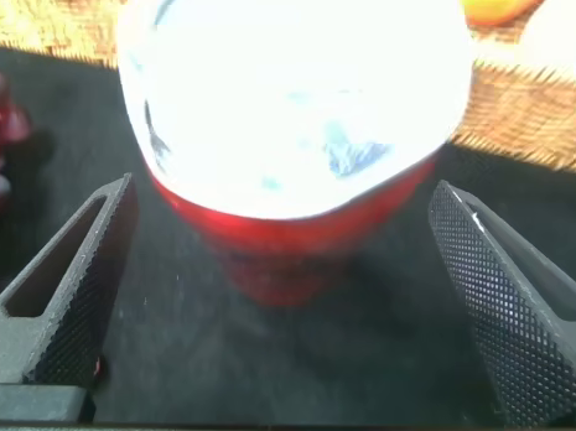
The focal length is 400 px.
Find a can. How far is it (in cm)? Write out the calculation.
Pixel: (294, 146)
Opposite edges: (139, 145), (440, 145)
Size in pixels = 440 − 139 = 301 px
Actual size ≈ 4.3 cm
Depth = focal length × actual size / size in pixels = 400 × 4.3 / 301 = 5.7 cm
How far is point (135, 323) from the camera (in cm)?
19.2
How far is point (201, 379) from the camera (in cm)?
18.3
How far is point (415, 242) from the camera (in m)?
0.19
